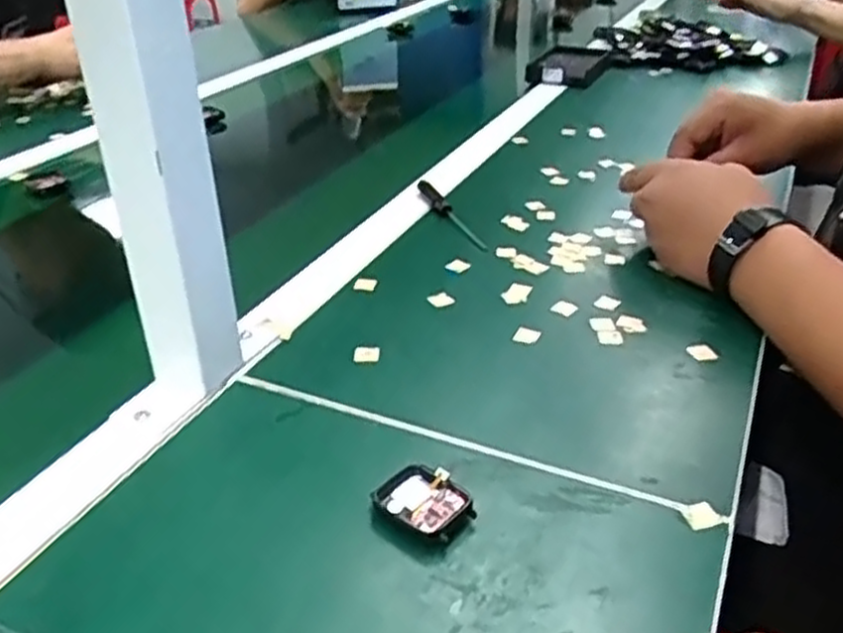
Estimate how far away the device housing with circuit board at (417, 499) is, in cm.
39.4
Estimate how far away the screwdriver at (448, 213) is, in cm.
70.2
